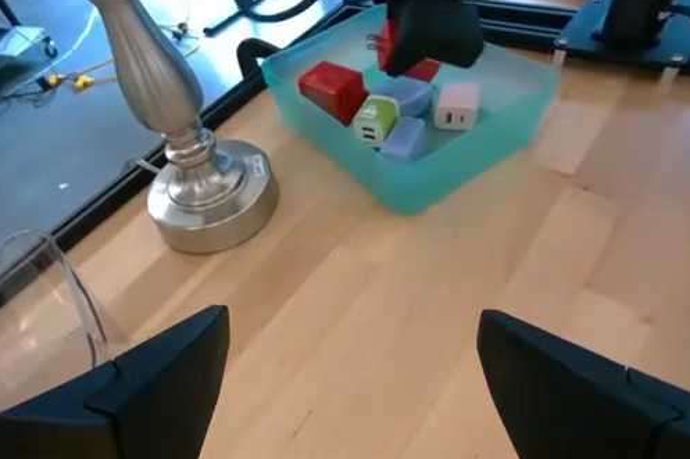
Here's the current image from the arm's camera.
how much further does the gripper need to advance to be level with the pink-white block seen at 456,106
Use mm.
378
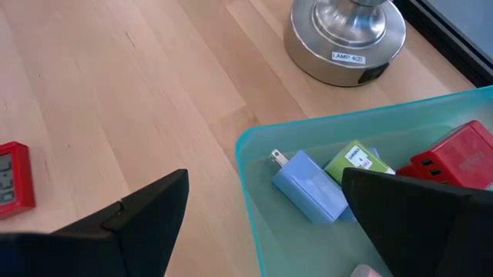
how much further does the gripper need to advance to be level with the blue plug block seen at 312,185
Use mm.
71
